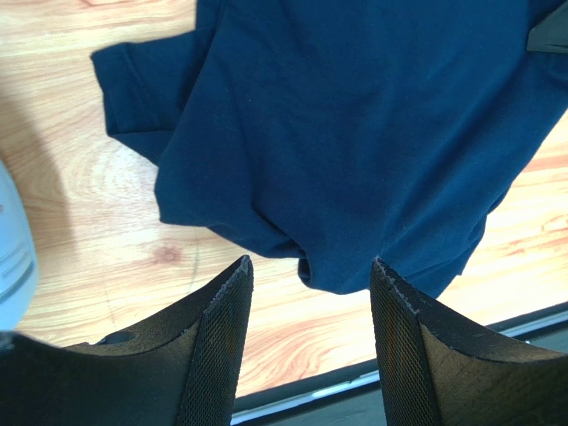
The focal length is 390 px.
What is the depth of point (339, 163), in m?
0.238
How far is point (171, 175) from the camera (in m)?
0.213
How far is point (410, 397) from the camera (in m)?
0.085
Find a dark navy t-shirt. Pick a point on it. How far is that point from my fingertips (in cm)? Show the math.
Where the fingertips would meet: at (310, 265), depth ≈ 14.9 cm
Dark navy t-shirt: at (339, 122), depth ≈ 23.4 cm
Ahead = object depth − fingertip depth = 23.4 − 14.9 = 8.5 cm
Right of the fingertips ≈ 1.7 cm
Down from the fingertips ≈ -7.7 cm
Total distance = √(ahead² + right² + down²) = √(8.5² + 1.7² + (-7.7)²) = 11.6 cm
